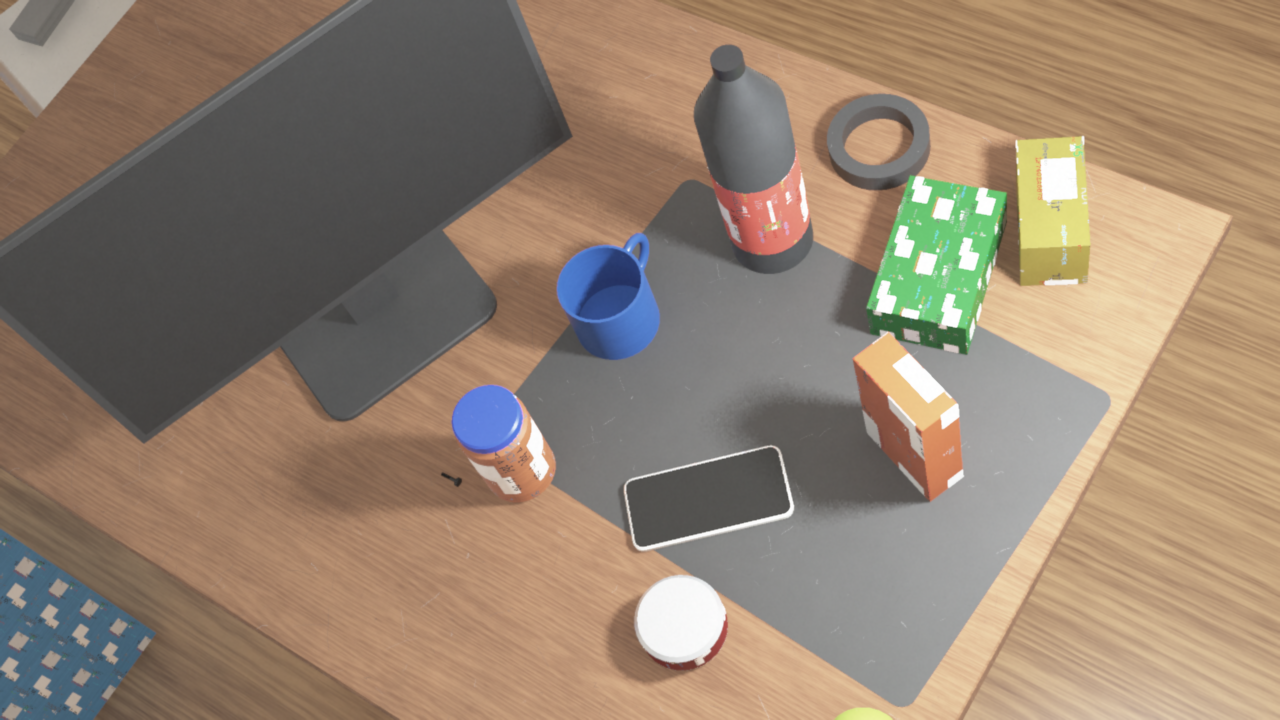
### How much distance separates the camera from the can at (681, 622)?
Approximately 1.51 m.

### Would you say the box at (937, 264) sits under 0.83 m away from the camera? Yes or no?
No

### Estimate depth: the spot at pixel (351, 409).
Looks like 1.72 m.

### What's the camera's distance to the phone at (708, 498)?
It's about 1.59 m away.

### Estimate how far from the lens the spot at pixel (647, 622) is.
Close to 1.52 m.

### In this image, which is closer: the spot at pixel (659, 623) or the spot at pixel (36, 510)?
The spot at pixel (659, 623).

### How far from the camera would you say the spot at pixel (356, 275) is?
I'd estimate 1.69 m.

### Check: the spot at pixel (615, 156) nearer than 0.7 m to camera? Yes or no?
No

